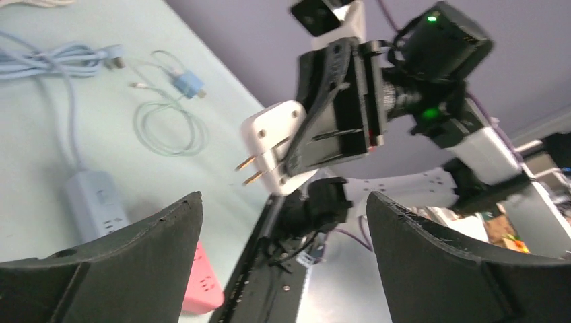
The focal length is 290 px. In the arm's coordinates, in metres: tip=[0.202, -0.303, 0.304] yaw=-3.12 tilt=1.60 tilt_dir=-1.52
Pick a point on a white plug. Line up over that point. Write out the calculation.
White plug: at (270, 127)
Spot straight below the gripper: (97, 315)
Error right in the image ~ 0.006 m
Error up in the image ~ 0.079 m
Image right, in the arm's axes = (cos(yaw), sin(yaw)) = (cos(-3.12), sin(-3.12)) = (-1.000, -0.022)
Image up, in the arm's axes = (-sin(yaw), cos(yaw)) = (0.022, -1.000)
Move = error right * image right + error up * image up = 0.006 * (-1.000, -0.022) + 0.079 * (0.022, -1.000) = (-0.004, -0.079) m
Goal = tip + move = (0.202, -0.303) + (-0.004, -0.079) = (0.198, -0.382) m
Length of the move = sqrt((-0.004)**2 + (-0.079)**2) = 0.079 m
Lined up to begin with (within 0.02 m)? 0.079 >= 0.02, so no
